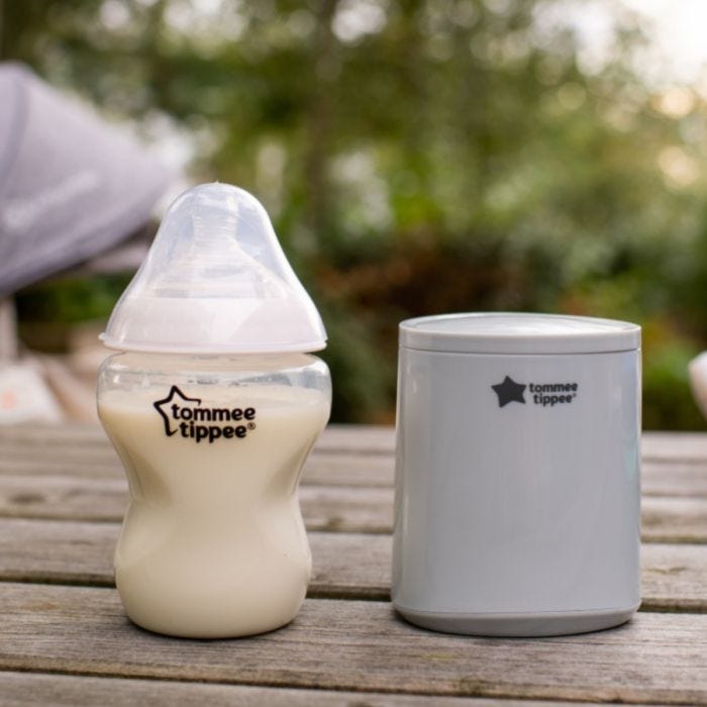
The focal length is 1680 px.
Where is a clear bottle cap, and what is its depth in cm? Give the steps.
Pixel: (216, 284)
Opposite edges: (127, 286), (301, 284)
Apparent span = sqrt((301 - 127)**2 + (286 - 284)**2) = 174 px
True span ~ 5.7 cm
Depth = focal length * true span / apparent span = 1680 * 5.7 / 174 = 55.0 cm
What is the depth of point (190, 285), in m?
0.55
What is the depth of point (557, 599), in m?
0.56
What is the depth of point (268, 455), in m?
0.56
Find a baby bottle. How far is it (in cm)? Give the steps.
Pixel: (215, 422)
Opposite edges: (211, 636), (215, 184)
Apparent span = sqrt((215 - 211)**2 + (636 - 184)**2) = 452 px
True span ~ 15.1 cm
Depth = focal length * true span / apparent span = 1680 * 15.1 / 452 = 56.1 cm
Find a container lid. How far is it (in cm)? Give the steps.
Pixel: (517, 334)
Opposite edges: (400, 332), (638, 336)
Apparent span = sqrt((638 - 400)**2 + (336 - 332)**2) = 238 px
True span ~ 7.9 cm
Depth = focal length * true span / apparent span = 1680 * 7.9 / 238 = 55.8 cm
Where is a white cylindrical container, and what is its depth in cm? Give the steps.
Pixel: (516, 474)
Opposite edges: (513, 634), (519, 316)
Apparent span = sqrt((519 - 513)**2 + (634 - 316)**2) = 318 px
True span ~ 10.6 cm
Depth = focal length * true span / apparent span = 1680 * 10.6 / 318 = 56.0 cm
